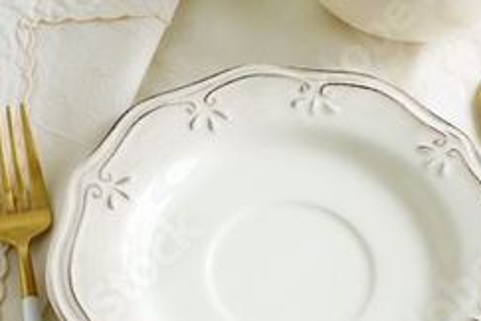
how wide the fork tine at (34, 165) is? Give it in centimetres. Somewhere near 0.4cm.
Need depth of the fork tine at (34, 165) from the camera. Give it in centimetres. I'd say 63.9cm.
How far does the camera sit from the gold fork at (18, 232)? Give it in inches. Around 24.6in.
